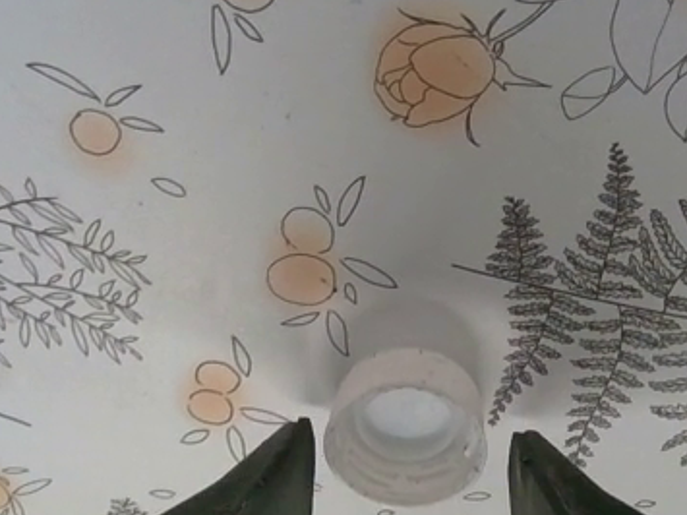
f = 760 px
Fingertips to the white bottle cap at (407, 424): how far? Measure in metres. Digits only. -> 0.003
